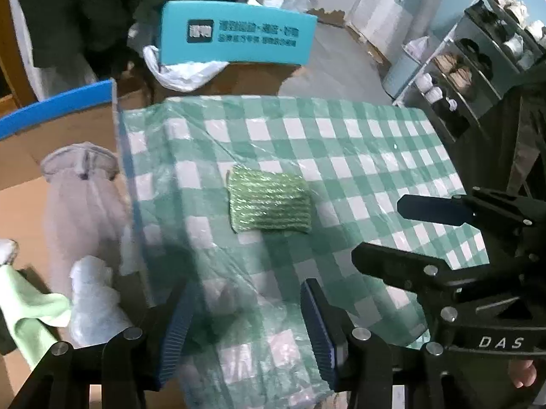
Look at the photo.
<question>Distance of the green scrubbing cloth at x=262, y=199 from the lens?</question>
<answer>About 12 inches</answer>
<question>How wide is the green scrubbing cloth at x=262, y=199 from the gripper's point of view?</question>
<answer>About 3 inches</answer>
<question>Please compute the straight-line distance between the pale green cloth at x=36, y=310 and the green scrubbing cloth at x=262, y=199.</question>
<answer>About 10 inches</answer>
